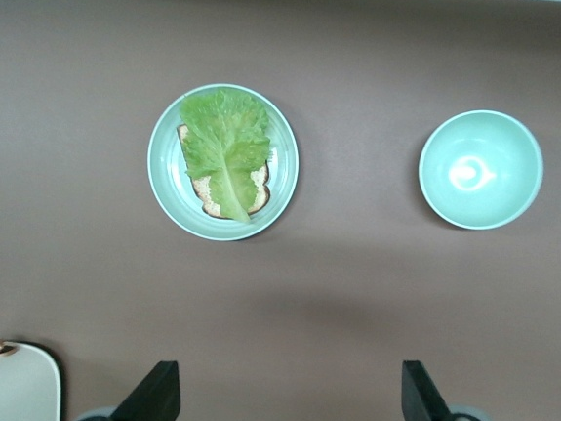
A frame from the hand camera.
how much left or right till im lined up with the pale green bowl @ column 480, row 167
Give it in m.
right by 0.214 metres

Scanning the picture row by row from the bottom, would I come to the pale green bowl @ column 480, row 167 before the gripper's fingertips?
no

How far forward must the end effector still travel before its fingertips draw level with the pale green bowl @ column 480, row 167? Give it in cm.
about 31.3 centimetres

